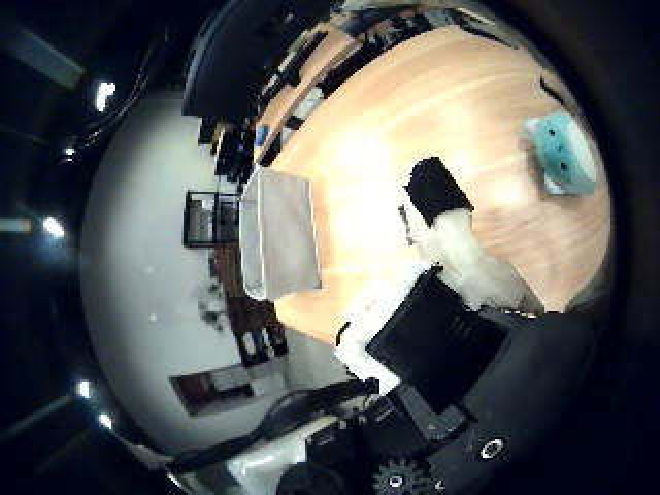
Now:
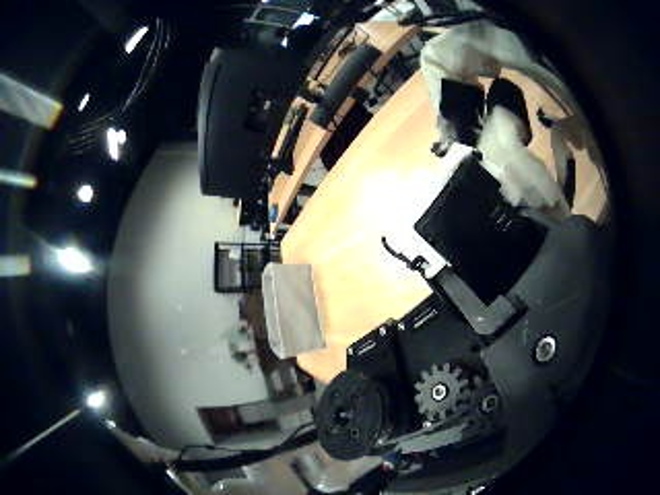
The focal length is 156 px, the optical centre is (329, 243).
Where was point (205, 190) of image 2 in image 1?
[189, 109]
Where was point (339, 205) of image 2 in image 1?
[360, 102]
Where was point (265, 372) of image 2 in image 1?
[236, 334]
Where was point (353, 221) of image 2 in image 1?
[382, 113]
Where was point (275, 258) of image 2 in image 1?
hidden
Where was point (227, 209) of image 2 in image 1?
[204, 157]
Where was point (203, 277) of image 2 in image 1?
[172, 229]
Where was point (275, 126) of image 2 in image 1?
[291, 37]
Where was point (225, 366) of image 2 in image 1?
[195, 328]
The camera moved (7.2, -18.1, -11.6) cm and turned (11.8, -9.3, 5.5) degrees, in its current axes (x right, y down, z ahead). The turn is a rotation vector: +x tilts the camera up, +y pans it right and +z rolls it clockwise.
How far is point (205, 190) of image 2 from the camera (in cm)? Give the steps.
Same point in image 1: (189, 109)
Lens distortion: too large to triangulate
Depth ≈ 77.5 cm
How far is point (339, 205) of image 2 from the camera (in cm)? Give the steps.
Same point in image 1: (360, 102)
Lens distortion: too large to triangulate
Depth ≈ 47.7 cm
